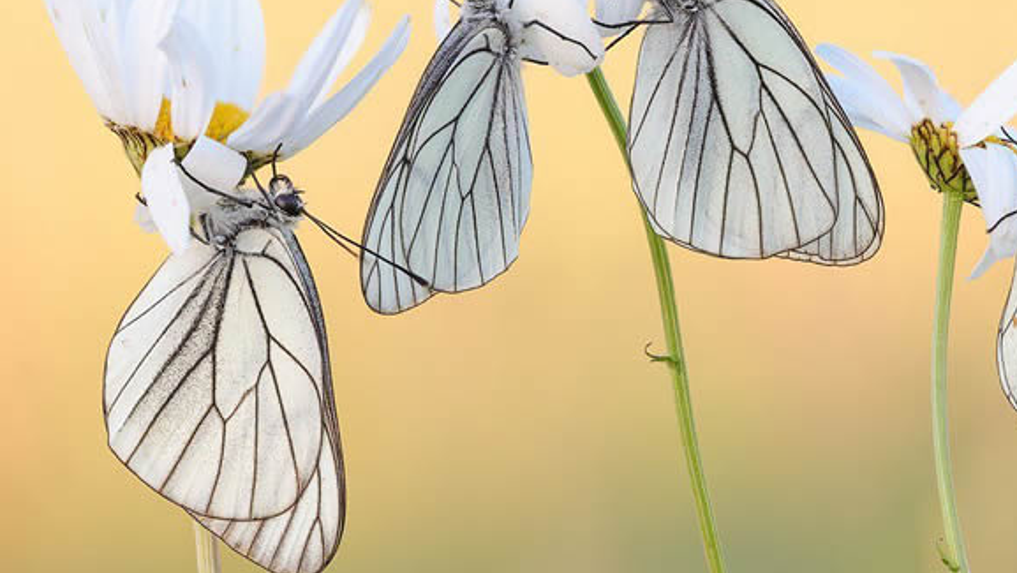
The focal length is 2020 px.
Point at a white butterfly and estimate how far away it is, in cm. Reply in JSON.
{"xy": [233, 386], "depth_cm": 20.6}
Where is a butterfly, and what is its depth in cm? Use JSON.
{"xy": [464, 147], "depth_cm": 21.5}
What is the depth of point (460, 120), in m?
0.21
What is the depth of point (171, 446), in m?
0.20
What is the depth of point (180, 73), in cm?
19.2
